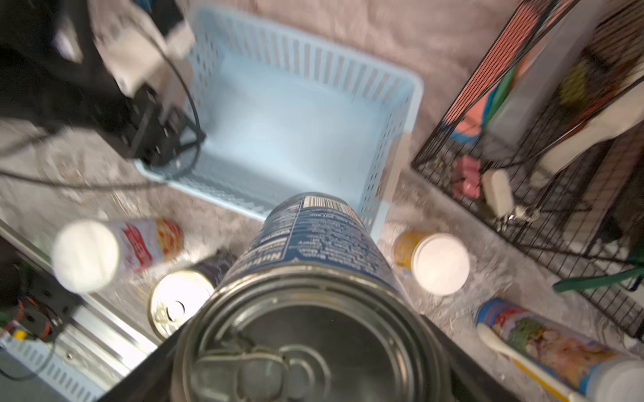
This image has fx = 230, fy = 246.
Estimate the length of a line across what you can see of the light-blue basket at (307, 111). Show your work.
Real size ≈ 22.2 cm
Edge pixels: (258, 218), (314, 37)
Size in pixels = √((314 − 258)² + (218 − 37)²) = 189 px
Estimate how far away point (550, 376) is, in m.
0.23
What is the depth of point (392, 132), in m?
0.30
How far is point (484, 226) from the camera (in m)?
0.34
